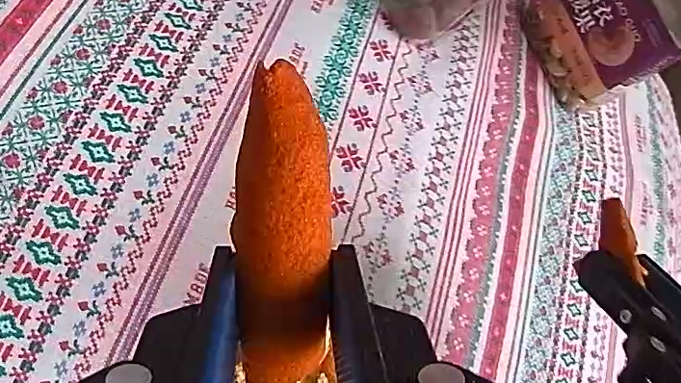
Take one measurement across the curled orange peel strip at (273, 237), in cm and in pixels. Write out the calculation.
Actual size ≈ 2.0 cm
Edge pixels: (230, 238), (333, 236)
Apparent size = √((333 − 230)² + (238 − 236)²) = 103 px
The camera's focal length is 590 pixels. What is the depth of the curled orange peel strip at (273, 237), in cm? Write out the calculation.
Distance = focal length × actual size ÷ apparent size = 590 × 2.0 ÷ 103 = 11.5 cm
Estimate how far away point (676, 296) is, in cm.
21.0
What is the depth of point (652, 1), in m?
0.341
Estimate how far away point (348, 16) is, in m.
0.372
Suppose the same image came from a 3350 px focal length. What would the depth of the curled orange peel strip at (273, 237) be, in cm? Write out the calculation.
Distance = focal length × actual size ÷ apparent size = 3350 × 2.0 ÷ 103 = 65.0 cm
